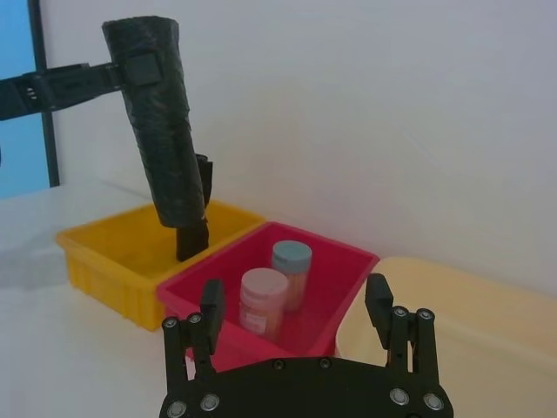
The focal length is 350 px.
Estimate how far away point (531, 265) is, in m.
0.437
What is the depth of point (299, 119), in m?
0.540
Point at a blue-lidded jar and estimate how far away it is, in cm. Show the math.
Position in the image: (291, 254)
Endpoints: (287, 310), (293, 241)
Size in pixels = sqrt((293 - 287)**2 + (310 - 241)**2) = 69 px
Physical size ~ 8.8 cm
Depth = focal length * physical size / size in pixels = 350 * 8.8 / 69 = 44.6 cm
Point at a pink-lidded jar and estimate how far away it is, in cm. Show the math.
Position in the image: (264, 292)
Endpoints: (240, 299), (284, 306)
Size in pixels = sqrt((284 - 240)**2 + (306 - 299)**2) = 45 px
Physical size ~ 4.6 cm
Depth = focal length * physical size / size in pixels = 350 * 4.6 / 45 = 35.8 cm
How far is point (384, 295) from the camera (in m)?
0.154
